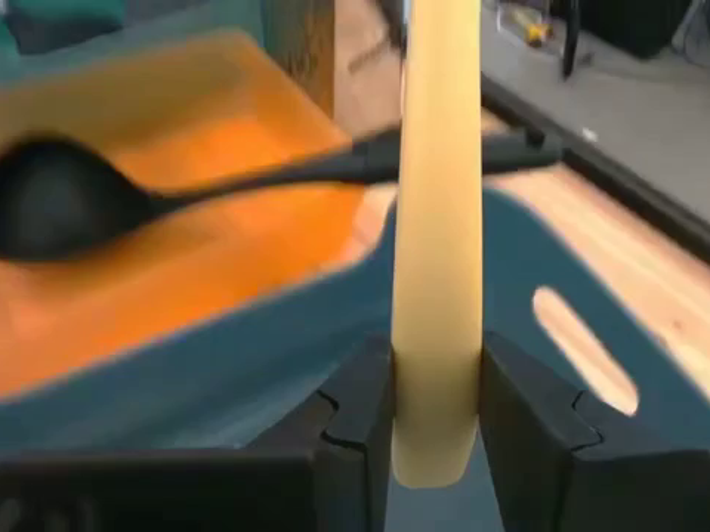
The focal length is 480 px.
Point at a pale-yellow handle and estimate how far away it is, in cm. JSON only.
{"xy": [437, 281], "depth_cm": 9.5}
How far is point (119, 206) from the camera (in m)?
0.299
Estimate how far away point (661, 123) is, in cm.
190.2
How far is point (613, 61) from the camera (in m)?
2.156
